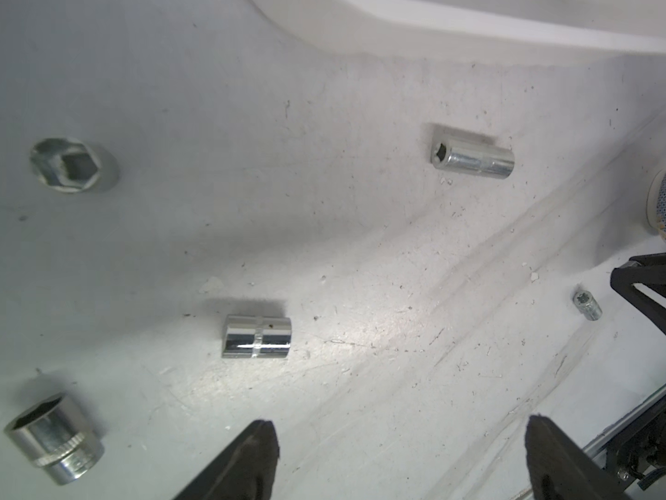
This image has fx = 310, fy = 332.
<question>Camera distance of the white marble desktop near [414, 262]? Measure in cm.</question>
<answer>around 17.1 centimetres</answer>
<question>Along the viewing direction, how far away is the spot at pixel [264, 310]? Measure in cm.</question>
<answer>around 14.9 centimetres</answer>
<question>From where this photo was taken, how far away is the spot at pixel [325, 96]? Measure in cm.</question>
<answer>around 13.9 centimetres</answer>
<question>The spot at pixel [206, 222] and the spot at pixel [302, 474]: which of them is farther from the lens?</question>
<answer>the spot at pixel [302, 474]</answer>
